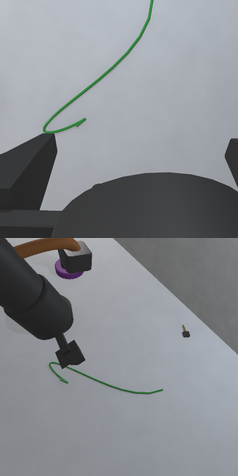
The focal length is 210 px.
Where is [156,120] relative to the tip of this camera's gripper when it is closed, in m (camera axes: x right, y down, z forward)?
(0.053, -0.011, 0.244)

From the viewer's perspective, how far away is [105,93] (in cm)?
34.4

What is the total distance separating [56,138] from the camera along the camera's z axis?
348mm

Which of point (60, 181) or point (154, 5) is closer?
point (154, 5)

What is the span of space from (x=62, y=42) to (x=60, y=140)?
0.159 m

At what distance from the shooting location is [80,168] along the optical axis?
35.6 centimetres

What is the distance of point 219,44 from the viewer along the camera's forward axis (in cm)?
34.7

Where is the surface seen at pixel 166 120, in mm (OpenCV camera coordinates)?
(82, 3, 356)

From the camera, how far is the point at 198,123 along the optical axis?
1.181ft

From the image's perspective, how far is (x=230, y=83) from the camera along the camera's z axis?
35.5 cm

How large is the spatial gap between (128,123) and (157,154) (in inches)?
2.94

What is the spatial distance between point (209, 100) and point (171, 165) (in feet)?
0.430

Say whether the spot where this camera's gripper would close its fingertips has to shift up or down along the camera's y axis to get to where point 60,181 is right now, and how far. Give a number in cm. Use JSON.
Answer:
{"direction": "down", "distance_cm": 9.5}

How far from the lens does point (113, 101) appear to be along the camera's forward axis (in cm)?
34.7

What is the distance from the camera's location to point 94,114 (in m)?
0.347

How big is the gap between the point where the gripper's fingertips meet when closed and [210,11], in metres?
0.329

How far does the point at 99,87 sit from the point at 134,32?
0.349 feet

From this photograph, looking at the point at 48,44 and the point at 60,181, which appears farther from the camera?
the point at 60,181

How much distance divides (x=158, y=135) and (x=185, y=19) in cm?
19.8

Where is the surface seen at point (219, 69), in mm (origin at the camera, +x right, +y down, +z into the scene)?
(173, -85, 352)

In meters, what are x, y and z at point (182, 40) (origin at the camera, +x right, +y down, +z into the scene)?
(0.107, -0.131, 0.342)

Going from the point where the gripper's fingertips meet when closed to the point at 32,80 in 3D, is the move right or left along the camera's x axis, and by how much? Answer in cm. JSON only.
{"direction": "left", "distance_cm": 15.3}

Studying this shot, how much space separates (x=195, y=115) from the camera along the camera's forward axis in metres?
0.358

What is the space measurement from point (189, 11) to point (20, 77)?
0.297 meters
